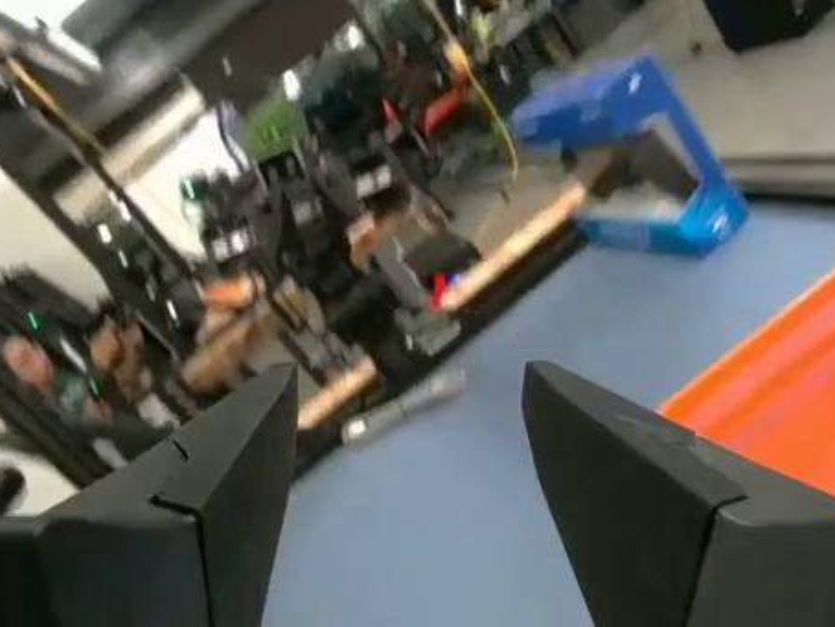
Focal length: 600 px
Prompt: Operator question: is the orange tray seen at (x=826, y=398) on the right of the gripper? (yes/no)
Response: yes

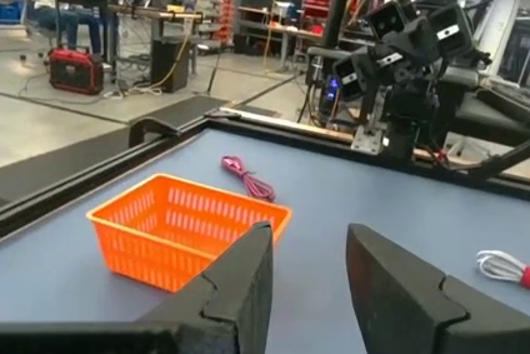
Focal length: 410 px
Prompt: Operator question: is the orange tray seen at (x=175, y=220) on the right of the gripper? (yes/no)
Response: no

